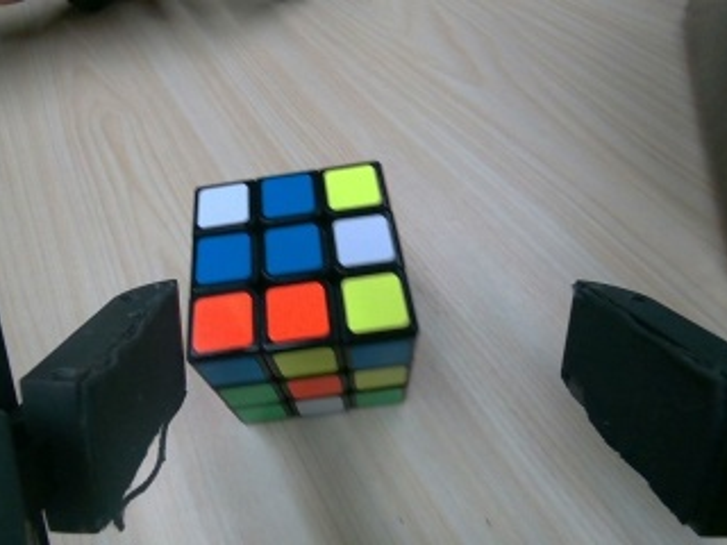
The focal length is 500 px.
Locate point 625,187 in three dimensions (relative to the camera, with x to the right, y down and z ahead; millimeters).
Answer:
(108, -35, 210)

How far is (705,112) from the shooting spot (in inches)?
9.10

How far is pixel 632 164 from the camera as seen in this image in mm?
217

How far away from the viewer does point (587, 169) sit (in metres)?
0.216

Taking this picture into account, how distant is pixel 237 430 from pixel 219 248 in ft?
0.216

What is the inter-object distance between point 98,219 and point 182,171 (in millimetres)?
43

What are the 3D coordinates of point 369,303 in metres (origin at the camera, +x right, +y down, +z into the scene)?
(0.001, 0.008, 0.123)

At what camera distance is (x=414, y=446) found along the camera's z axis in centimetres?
15.9

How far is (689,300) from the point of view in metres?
0.183

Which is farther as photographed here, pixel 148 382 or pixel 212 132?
pixel 212 132

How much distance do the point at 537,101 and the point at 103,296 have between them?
213 millimetres

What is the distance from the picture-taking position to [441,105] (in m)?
0.240

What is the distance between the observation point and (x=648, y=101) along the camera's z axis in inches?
9.30

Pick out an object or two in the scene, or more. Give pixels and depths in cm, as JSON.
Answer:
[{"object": "cube", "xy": [301, 291], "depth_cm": 12.6}]

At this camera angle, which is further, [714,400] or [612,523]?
[612,523]

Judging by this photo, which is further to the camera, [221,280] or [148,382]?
[221,280]

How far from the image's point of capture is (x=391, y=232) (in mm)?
134
